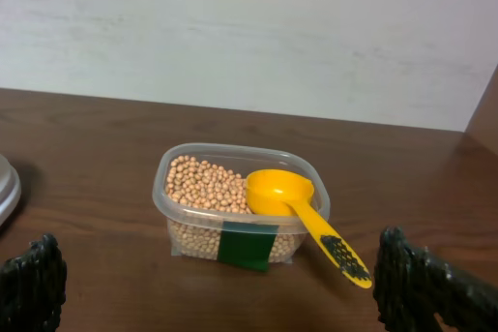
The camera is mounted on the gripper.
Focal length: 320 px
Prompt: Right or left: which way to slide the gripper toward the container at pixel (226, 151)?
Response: right

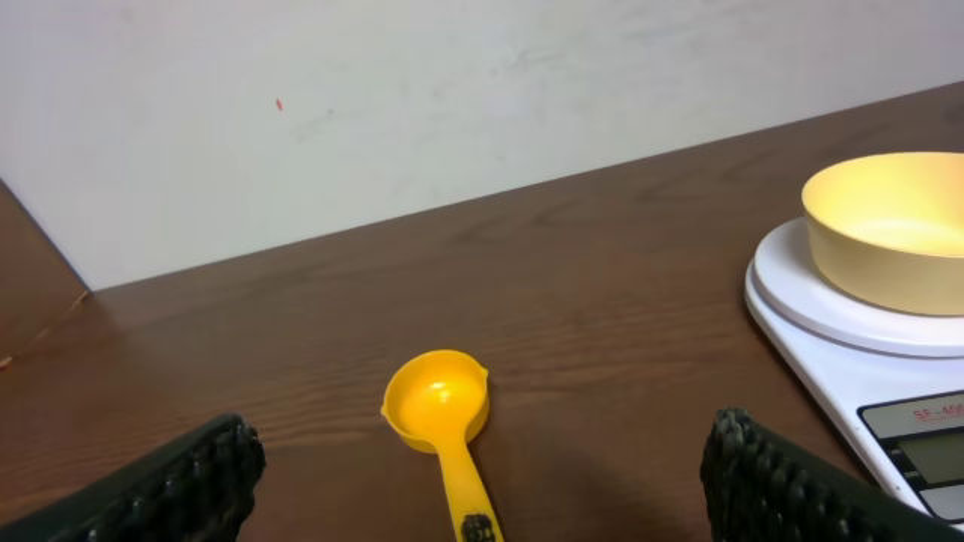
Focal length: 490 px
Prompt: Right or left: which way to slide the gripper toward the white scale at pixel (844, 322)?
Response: right

